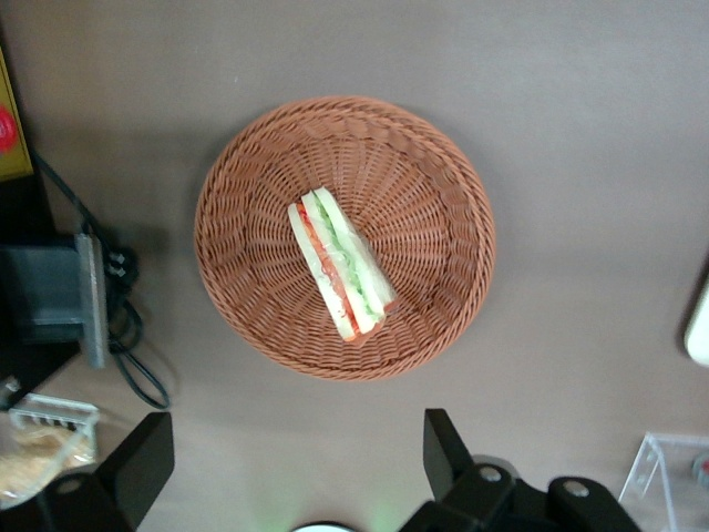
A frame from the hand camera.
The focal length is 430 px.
**Tell me the width of the basket in the real world.**
11 inches

**Find the depth of the sandwich.**
15 inches

**distance the sandwich at [338, 264] and the basket at [443, 200]**
5 inches

